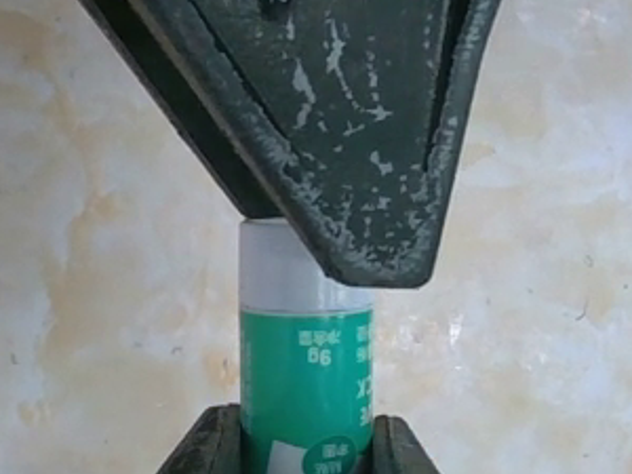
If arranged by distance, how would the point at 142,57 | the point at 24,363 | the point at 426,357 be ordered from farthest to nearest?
the point at 426,357 → the point at 24,363 → the point at 142,57

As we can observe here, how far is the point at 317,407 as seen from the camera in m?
0.123

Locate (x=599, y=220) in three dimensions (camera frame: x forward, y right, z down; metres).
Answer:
(0.298, 0.092, -0.005)

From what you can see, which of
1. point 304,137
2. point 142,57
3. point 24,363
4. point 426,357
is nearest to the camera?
point 304,137

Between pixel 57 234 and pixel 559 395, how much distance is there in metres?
0.167

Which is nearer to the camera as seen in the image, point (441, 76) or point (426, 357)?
point (441, 76)

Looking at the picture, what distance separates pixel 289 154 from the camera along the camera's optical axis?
0.099 metres

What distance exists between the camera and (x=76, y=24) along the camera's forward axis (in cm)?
26.4

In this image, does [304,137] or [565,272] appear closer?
[304,137]

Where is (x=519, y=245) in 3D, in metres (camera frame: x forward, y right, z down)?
(0.293, 0.065, 0.003)

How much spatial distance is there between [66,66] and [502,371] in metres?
0.163

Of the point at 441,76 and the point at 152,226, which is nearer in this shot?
the point at 441,76

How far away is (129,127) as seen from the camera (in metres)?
0.268

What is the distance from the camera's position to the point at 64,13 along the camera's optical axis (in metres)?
0.263

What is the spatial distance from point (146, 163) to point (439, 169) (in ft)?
0.578

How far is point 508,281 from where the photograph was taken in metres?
0.293

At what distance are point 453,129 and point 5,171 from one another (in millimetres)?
188

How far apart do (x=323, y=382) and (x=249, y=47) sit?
4.8 cm

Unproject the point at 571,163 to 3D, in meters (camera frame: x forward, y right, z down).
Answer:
(0.296, 0.082, -0.023)

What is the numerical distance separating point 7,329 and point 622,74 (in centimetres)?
20.7

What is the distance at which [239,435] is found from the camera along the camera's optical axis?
0.128 m

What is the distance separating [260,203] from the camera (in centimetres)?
13.1

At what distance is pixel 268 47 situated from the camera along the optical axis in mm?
96
